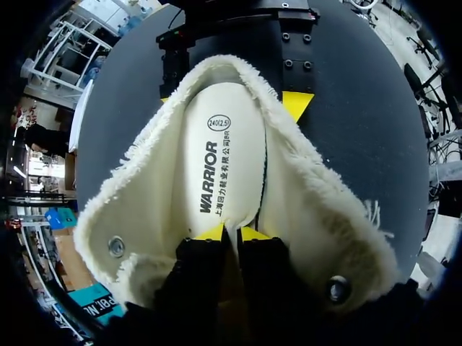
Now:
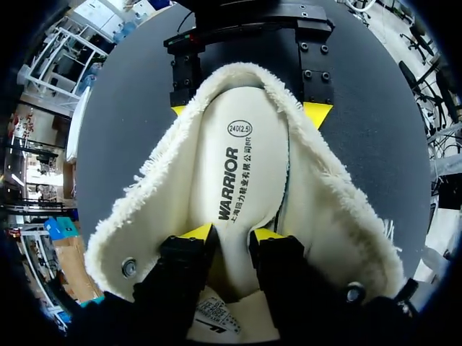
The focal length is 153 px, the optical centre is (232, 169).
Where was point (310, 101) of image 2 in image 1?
[289, 90]
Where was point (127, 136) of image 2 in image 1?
[121, 127]
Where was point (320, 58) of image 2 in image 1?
[302, 48]
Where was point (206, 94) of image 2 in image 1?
[188, 85]
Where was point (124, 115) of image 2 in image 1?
[120, 107]
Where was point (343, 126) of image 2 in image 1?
[328, 119]
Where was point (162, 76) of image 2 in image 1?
[155, 70]
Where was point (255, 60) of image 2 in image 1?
[243, 54]
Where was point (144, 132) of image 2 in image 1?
[136, 124]
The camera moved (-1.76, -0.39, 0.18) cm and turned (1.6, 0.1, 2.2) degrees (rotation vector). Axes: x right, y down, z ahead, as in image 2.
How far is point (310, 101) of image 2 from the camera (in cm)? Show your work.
In image 1: (289, 90)
Lens distortion: too large to triangulate
Depth by eye: about 7.7 cm
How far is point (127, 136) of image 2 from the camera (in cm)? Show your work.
In image 1: (121, 127)
Lens distortion: too large to triangulate
Depth by eye: about 16.9 cm
